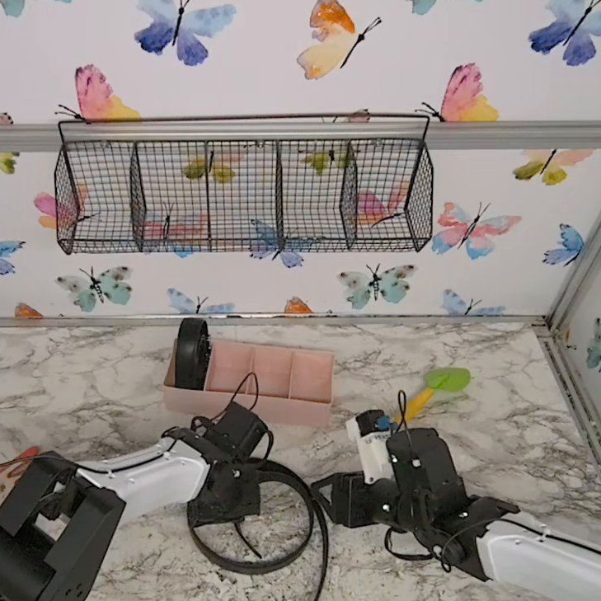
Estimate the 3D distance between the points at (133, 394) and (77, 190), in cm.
36.1
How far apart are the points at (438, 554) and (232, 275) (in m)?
0.716
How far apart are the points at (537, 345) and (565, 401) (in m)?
0.135
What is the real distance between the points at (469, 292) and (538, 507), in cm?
44.1
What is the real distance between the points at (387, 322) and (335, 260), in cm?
16.7
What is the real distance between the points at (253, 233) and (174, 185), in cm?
18.8
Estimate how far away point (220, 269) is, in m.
1.205
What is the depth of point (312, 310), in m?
1.272
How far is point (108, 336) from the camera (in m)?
1.214
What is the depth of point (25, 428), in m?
1.075
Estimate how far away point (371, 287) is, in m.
1.240
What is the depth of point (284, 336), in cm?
122.0
